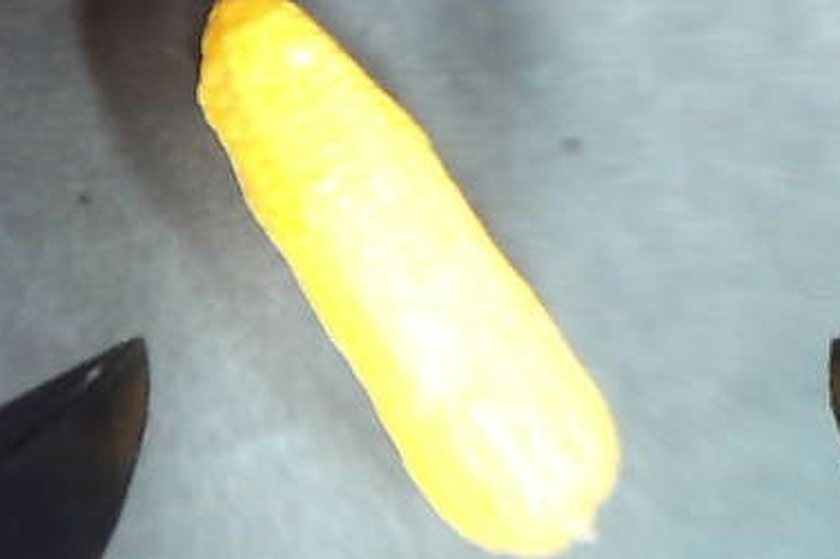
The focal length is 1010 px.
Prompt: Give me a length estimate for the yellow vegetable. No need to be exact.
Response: about 14 cm

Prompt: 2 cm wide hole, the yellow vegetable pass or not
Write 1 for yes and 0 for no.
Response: 0

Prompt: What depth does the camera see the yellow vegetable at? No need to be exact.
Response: about 20 cm

